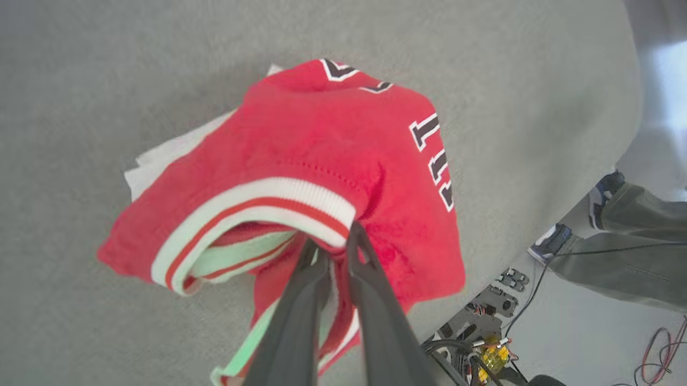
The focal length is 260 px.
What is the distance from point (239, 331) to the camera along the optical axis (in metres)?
0.226

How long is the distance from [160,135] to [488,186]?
0.316 metres

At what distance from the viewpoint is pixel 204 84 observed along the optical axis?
200mm

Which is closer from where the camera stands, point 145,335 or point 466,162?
point 145,335

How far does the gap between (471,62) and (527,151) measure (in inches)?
4.94

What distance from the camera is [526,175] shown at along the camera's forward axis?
306 mm

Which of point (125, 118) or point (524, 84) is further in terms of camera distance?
point (524, 84)

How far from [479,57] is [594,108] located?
21.0cm

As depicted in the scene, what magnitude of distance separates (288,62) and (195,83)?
0.242ft

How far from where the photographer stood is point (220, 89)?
205 millimetres

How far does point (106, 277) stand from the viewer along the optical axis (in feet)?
0.638

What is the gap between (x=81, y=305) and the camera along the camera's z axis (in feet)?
0.629

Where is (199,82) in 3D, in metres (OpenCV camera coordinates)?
(-0.108, -0.078, 0.198)

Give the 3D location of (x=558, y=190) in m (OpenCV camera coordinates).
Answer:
(0.279, 0.007, 0.329)

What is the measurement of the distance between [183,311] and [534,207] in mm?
390

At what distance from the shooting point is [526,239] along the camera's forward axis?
12.72 inches

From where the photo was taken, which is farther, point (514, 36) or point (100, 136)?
point (514, 36)

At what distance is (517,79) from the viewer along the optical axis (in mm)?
288

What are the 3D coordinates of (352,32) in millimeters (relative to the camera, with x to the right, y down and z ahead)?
(9, -135, 229)

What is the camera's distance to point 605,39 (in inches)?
13.13

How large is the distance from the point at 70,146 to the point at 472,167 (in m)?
0.350
